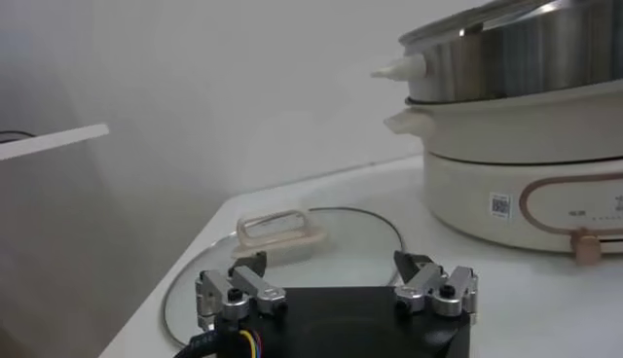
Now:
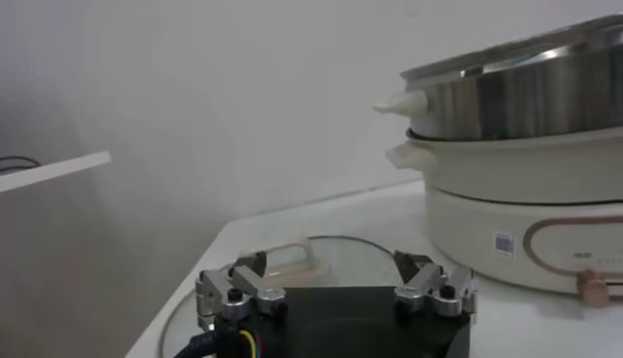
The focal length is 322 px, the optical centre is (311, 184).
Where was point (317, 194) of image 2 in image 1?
[316, 169]
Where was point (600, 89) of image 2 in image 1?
[601, 42]
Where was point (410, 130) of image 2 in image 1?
[408, 98]
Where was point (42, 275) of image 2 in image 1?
[45, 252]
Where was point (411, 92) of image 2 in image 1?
[409, 56]
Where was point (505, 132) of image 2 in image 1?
[504, 91]
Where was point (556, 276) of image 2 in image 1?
[551, 236]
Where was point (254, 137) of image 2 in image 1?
[252, 112]
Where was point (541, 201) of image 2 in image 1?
[538, 161]
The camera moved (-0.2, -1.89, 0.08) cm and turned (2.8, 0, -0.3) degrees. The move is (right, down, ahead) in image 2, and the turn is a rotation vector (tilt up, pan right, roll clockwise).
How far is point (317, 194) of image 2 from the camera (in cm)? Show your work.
Same point in image 1: (316, 169)
Lens distortion: small
With the camera's turn undone = (316, 169) rotated by (-2.8, 0, 0.3) degrees = (316, 185)
Disparity in y = 185 - 194 = -9 px, too small to triangulate
Estimated depth: about 70.1 cm
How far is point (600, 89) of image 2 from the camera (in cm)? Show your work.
Same point in image 1: (601, 42)
Lens distortion: small
With the camera's turn undone = (601, 42) rotated by (-2.8, 0, 0.3) degrees = (596, 62)
Disparity in y = 62 - 89 = -27 px
Pixels from centre = 62 - 184 = -122 px
Depth = (focal length * move down - pixels from centre * move ahead) / disparity = (322 * (-1.89) - (-122) * 0.08) / (-27) = (-608.58 - (-9.76)) / (-27) = -598.82 / (-27) = 22.2 cm
